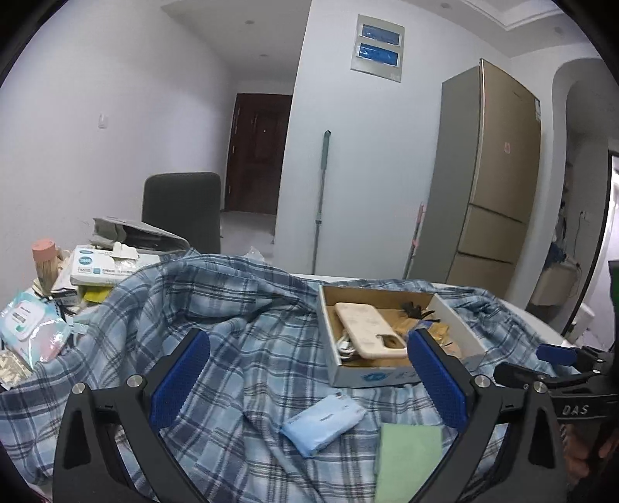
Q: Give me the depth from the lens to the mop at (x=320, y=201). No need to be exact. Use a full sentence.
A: The distance from the camera to the mop at (x=320, y=201) comes out to 55 inches.
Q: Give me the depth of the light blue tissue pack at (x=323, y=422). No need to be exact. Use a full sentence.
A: The distance from the camera to the light blue tissue pack at (x=323, y=422) comes out to 7 inches.
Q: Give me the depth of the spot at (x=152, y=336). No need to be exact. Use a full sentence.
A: The distance from the camera to the spot at (x=152, y=336) comes out to 8 inches.
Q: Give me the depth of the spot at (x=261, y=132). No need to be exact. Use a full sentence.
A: The distance from the camera to the spot at (x=261, y=132) comes out to 137 inches.
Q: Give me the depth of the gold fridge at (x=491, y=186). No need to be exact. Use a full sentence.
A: The distance from the camera to the gold fridge at (x=491, y=186) comes out to 34 inches.
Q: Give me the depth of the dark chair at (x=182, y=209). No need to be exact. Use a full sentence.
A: The distance from the camera to the dark chair at (x=182, y=209) comes out to 34 inches.
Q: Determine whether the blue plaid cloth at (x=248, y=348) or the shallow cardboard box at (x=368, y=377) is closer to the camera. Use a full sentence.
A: Between the blue plaid cloth at (x=248, y=348) and the shallow cardboard box at (x=368, y=377), the one that comes first in depth is the shallow cardboard box.
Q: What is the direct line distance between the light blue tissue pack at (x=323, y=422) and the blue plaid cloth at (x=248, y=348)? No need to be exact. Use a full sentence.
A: A straight line from the light blue tissue pack at (x=323, y=422) to the blue plaid cloth at (x=248, y=348) would be 6 inches long.
